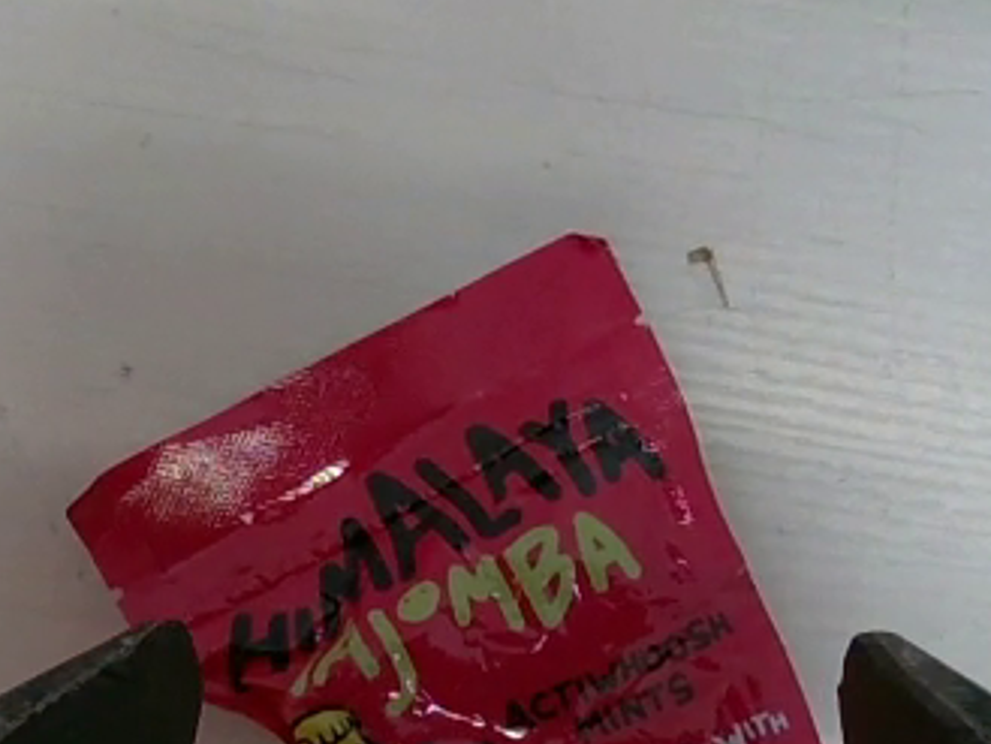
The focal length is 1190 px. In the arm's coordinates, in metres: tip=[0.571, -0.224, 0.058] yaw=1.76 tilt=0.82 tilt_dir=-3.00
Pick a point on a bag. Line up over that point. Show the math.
Bag: pixel (447, 558)
Spot straight below the gripper: (512, 634)
Error right in the picture ≈ -0.009 m
Error up in the picture ≈ 0.010 m
Picture right, in the arm's axes = (cos(yaw), sin(yaw)) = (cos(1.76), sin(1.76)) = (-0.188, 0.982)
Picture up, in the arm's axes = (-sin(yaw), cos(yaw)) = (-0.982, -0.188)
Move = error right × picture right + error up × picture up = -0.009 × (-0.188, 0.982) + 0.010 × (-0.982, -0.188) = (-0.008, -0.011) m
New position = tip + move = (0.571, -0.224) + (-0.008, -0.011) = (0.563, -0.235) m
Length of the move = √((-0.008)² + (-0.011)²) = 0.014 m
Already lined up (within 0.02 m)? 0.014 < 0.02, so yes
